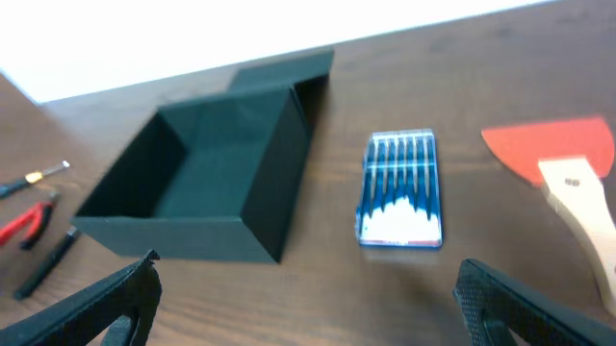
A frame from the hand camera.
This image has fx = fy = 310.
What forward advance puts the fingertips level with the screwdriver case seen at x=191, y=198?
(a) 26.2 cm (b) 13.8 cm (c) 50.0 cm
(a) 26.2 cm

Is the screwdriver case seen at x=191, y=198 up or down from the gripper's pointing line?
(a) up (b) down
(b) down

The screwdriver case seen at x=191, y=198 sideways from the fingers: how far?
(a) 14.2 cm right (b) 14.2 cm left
(b) 14.2 cm left

